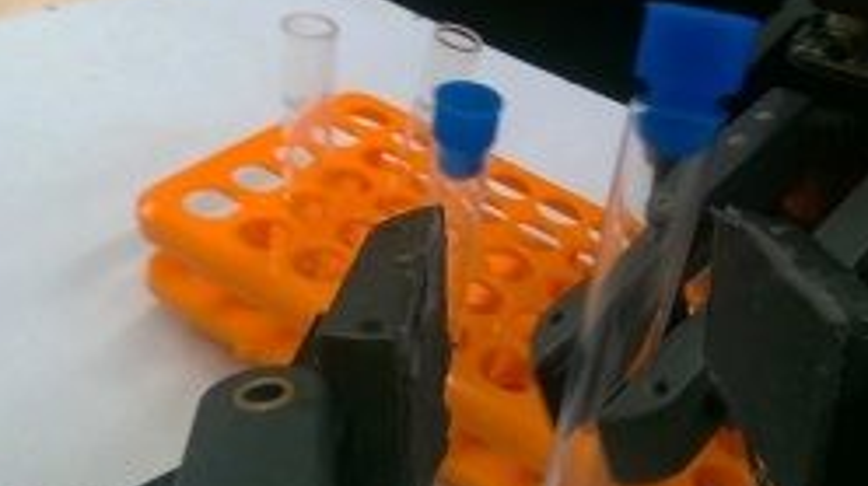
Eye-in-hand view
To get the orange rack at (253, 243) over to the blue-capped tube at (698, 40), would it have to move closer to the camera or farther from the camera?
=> closer
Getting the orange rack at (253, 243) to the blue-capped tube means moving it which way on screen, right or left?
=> right
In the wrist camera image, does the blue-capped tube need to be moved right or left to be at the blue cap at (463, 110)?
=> left
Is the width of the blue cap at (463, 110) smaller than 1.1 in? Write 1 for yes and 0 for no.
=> 1
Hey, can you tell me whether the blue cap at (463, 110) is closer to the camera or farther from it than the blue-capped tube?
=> farther
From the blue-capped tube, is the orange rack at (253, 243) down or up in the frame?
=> down
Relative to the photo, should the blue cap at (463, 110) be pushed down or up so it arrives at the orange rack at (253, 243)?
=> down
